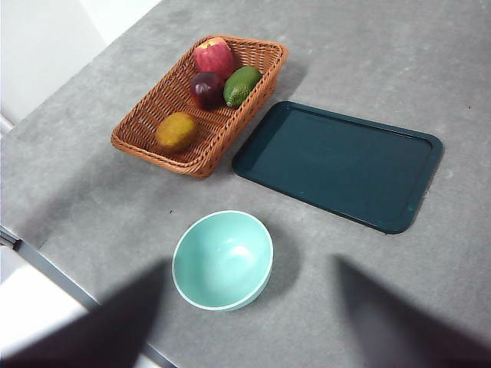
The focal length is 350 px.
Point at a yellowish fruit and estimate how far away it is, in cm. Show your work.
Position in the image: (176, 131)
Edges: (159, 145), (195, 118)
Apparent size = sqrt((195 - 159)^2 + (145 - 118)^2) = 45 px
Physical size ≈ 7.2 cm
Depth = focal length * physical size / apparent size = 350 * 7.2 / 45 = 56.0 cm
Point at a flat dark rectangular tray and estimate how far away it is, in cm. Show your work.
Position in the image: (337, 164)
Edges: (257, 126), (426, 191)
Apparent size = sqrt((426 - 257)^2 + (191 - 126)^2) = 181 px
Physical size ≈ 27.1 cm
Depth = focal length * physical size / apparent size = 350 * 27.1 / 181 = 52.4 cm
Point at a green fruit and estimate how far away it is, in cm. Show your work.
Position in the image: (242, 84)
Edges: (226, 103), (253, 66)
Apparent size = sqrt((253 - 226)^2 + (103 - 66)^2) = 46 px
Physical size ≈ 7.7 cm
Depth = focal length * physical size / apparent size = 350 * 7.7 / 46 = 58.6 cm
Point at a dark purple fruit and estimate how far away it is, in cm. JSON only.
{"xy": [208, 87], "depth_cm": 56.9}
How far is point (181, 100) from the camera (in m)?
0.64
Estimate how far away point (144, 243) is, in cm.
49.9
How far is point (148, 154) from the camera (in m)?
0.52
